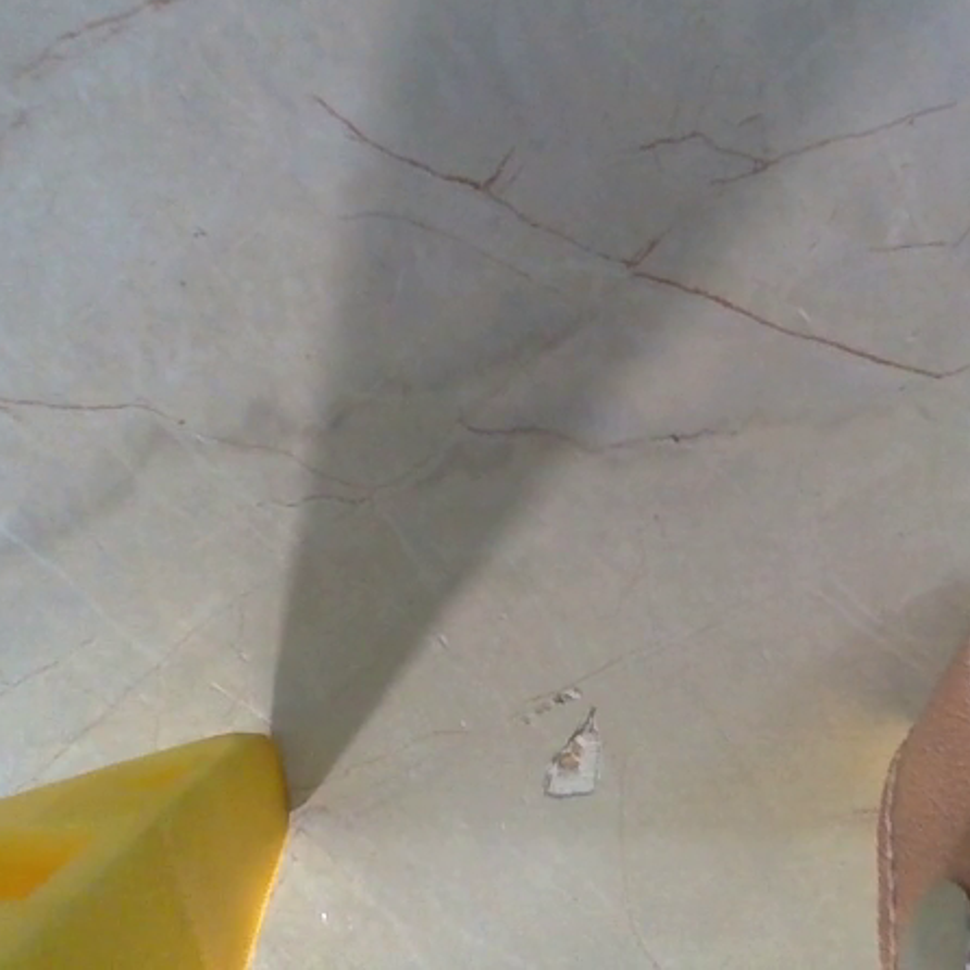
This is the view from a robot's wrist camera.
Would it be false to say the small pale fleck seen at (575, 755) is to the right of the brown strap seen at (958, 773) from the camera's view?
Yes
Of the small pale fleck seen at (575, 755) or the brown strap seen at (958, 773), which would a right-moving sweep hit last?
The brown strap
